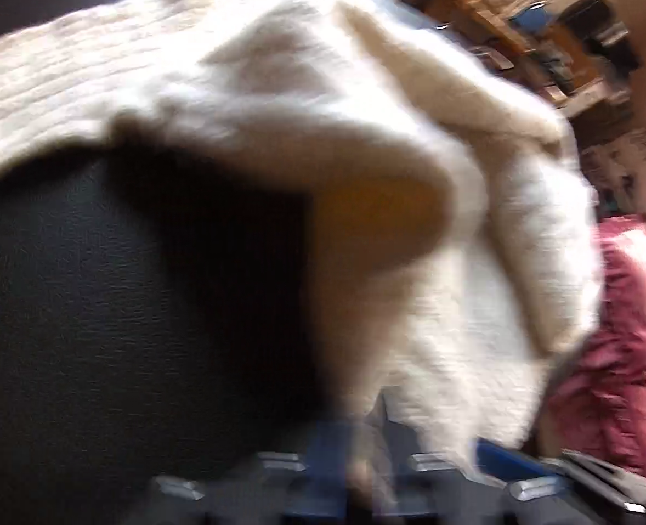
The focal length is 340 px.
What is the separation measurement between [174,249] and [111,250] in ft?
0.081

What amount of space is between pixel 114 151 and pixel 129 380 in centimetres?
8.9

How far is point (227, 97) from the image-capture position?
0.111 m

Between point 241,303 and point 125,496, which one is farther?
point 241,303

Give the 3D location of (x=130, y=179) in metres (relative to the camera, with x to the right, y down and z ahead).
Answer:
(-0.076, -0.035, 0.115)

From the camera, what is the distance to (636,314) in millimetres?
501

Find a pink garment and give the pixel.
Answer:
(628, 359)

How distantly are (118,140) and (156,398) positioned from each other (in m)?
0.102

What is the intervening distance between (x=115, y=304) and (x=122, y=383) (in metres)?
0.026

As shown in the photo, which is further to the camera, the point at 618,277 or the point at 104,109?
the point at 618,277

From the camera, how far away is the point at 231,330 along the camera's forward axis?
0.118 m

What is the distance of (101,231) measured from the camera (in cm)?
10.4

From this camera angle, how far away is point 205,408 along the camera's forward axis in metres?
0.103

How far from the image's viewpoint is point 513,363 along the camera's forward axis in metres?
0.146

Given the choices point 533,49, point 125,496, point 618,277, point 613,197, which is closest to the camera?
point 125,496

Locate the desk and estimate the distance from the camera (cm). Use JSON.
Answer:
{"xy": [80, 331], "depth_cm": 9.0}

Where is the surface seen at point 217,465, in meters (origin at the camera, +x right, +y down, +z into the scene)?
(-0.038, 0.068, 0.097)

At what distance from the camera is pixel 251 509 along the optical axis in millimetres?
56

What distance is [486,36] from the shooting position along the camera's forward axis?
0.946m
